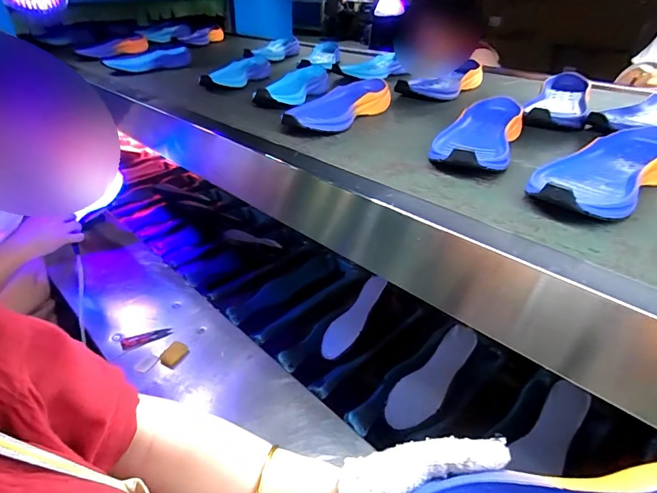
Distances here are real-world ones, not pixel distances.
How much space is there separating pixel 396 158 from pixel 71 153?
749mm

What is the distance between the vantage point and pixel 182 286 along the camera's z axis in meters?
1.002

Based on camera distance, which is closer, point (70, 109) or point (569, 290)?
point (569, 290)

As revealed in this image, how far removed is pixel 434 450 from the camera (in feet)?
1.018

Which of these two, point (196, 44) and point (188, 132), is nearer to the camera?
point (188, 132)

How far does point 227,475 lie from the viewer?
32.3cm

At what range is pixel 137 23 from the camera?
1.577m

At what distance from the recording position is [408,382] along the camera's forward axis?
2.643 ft

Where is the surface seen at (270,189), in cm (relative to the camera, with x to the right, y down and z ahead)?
(-8.4, -8.1, 59.3)

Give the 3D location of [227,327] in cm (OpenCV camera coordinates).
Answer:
(-21.9, 17.3, 88.7)

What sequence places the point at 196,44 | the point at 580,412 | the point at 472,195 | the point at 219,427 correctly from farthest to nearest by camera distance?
1. the point at 196,44
2. the point at 580,412
3. the point at 472,195
4. the point at 219,427

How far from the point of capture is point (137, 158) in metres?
1.809

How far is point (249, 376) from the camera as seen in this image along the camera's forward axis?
78.0 cm

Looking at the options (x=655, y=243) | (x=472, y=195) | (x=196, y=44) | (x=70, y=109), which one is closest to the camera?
(x=655, y=243)

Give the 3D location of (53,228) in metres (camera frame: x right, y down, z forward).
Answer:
(-0.610, -0.040, 0.884)

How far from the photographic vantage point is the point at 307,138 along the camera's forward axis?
0.651 metres

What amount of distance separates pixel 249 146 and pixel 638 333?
21.34 inches

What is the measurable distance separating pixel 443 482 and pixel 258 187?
17.23 inches

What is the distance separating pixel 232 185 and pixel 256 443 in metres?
0.410

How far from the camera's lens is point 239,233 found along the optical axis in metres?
1.126

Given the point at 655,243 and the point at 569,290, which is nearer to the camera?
the point at 655,243

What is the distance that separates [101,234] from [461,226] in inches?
46.28

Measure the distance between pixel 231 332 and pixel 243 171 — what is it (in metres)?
0.394
